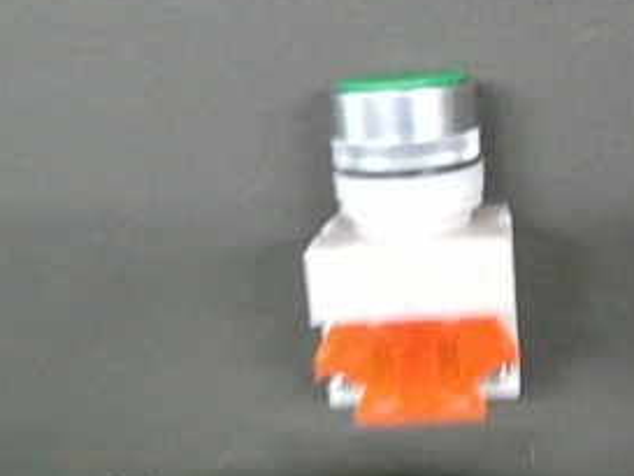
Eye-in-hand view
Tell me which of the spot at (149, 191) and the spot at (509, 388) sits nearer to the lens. It looks like the spot at (509, 388) is nearer.
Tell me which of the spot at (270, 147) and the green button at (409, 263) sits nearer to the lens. It looks like the green button at (409, 263) is nearer.
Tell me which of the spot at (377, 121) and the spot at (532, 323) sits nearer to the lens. It looks like the spot at (377, 121) is nearer.
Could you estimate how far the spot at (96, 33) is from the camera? 188 millimeters from the camera.
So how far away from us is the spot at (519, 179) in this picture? It's about 179 millimeters away.
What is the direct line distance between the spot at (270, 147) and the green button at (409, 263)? They're about 44 millimeters apart.
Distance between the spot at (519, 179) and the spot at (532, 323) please Looks like 31 millimeters.
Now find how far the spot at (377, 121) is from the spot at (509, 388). approx 56 millimeters
